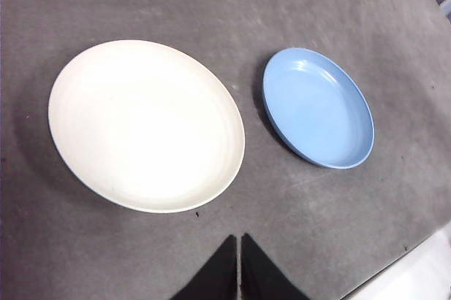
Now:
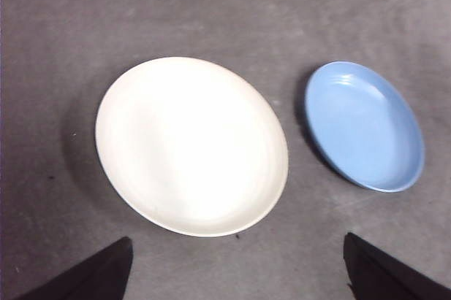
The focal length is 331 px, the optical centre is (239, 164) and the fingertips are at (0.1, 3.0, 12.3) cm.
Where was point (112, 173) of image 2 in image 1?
[67, 154]
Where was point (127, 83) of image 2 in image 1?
[80, 66]
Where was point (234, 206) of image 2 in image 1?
[192, 185]
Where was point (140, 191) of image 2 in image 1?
[96, 172]
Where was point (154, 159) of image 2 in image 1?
[111, 141]
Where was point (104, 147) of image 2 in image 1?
[57, 129]
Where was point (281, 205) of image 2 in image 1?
[240, 184]
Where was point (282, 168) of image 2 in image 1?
[240, 149]
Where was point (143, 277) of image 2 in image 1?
[102, 255]
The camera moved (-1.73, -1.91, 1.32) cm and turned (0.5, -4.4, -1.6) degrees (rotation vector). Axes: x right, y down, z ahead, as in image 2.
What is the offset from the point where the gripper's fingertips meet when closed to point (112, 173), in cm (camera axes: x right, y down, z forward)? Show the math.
Match in image 1: (67, 154)
Lens distortion: small
Corrected for the turn = (67, 154) rotated by (-0.5, 4.4, 1.6) degrees = (98, 153)
Parallax in y = 153 - 173 = -20 px
Pixels from centre = 153 - 164 = -11 px
Depth = (focal length × move down - pixels from centre × move ahead) / parallax = (331 × (-1.91) - (-11) × 1.32) / (-20) = (-632.21 - (-14.52)) / (-20) = -617.69 / (-20) = 30.9 cm
Right of the camera = (x - centre x) × depth / focal length = (112 - 239) × 30.9 / 331 = -11.9 cm
Down from the camera = (y - centre y) × depth / focal length = (173 - 164) × 30.9 / 331 = 0.8 cm
From the fingertips = (right, down, depth) - fingertips = (-11.9, 0.8, 30.9) - (0.1, 3.0, 12.3) = (-12.0, -2.2, 18.6) cm
Is that point where the fingertips would close? no
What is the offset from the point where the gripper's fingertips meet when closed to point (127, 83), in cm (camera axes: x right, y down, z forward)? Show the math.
Match in image 1: (80, 66)
Lens distortion: small
Corrected for the turn = (80, 66) rotated by (-0.5, 4.4, 1.6) degrees = (113, 68)
Parallax in y = 68 - 83 = -15 px
Pixels from centre = 68 - 164 = -96 px
Depth = (focal length × move down - pixels from centre × move ahead) / parallax = (331 × (-1.91) - (-96) × 1.32) / (-15) = (-632.21 - (-126.72)) / (-15) = -505.49 / (-15) = 33.7 cm
Right of the camera = (x - centre x) × depth / focal length = (127 - 239) × 33.7 / 331 = -11.4 cm
Down from the camera = (y - centre y) × depth / focal length = (83 - 164) × 33.7 / 331 = -8.2 cm
From the fingertips = (right, down, depth) - fingertips = (-11.4, -8.2, 33.7) - (0.1, 3.0, 12.3) = (-11.5, -11.2, 21.4) cm
Is that point where the fingertips would close? no
